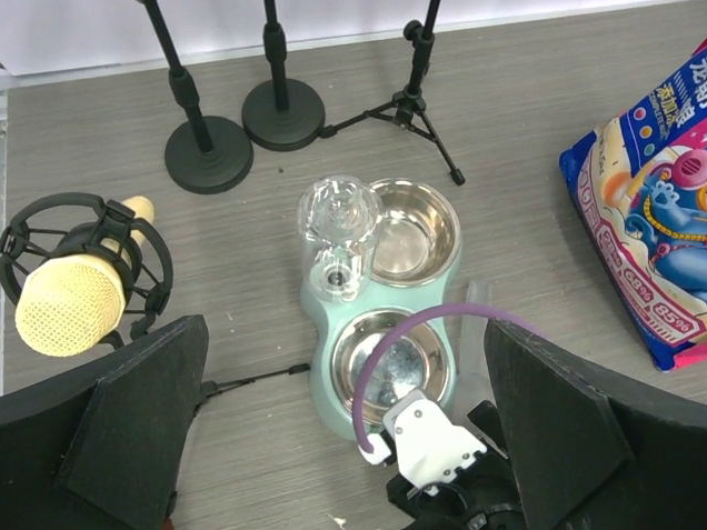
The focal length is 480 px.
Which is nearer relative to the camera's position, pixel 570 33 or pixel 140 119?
pixel 140 119

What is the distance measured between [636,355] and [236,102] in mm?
598

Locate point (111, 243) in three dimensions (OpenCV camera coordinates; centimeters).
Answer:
(-14.7, -1.3, 29.1)

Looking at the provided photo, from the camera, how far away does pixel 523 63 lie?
27.87 inches

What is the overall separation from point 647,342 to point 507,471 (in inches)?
11.63

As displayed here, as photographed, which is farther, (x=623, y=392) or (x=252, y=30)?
(x=252, y=30)

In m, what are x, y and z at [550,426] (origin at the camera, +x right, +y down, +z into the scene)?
(0.042, 0.034, 0.101)

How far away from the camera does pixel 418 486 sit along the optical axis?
36.4 centimetres

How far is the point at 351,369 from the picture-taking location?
0.505 m

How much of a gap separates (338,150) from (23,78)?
0.441 meters

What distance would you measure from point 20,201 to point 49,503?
0.635 meters

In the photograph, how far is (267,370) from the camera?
0.530 meters

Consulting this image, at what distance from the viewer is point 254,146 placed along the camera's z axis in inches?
24.78

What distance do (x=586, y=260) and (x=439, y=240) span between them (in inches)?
7.74

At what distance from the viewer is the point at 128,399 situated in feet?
0.317

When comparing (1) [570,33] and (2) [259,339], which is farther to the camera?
(1) [570,33]

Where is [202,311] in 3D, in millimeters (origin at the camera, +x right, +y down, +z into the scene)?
(-172, 53, 548)

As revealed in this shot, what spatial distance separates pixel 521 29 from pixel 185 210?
0.569 m

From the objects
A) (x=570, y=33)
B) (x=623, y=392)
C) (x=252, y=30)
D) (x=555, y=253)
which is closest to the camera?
(x=623, y=392)

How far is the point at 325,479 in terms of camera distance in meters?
0.495

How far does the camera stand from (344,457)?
0.504 m

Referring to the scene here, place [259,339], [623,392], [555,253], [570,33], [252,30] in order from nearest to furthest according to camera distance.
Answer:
[623,392] → [259,339] → [555,253] → [252,30] → [570,33]

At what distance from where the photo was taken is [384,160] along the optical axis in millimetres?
634
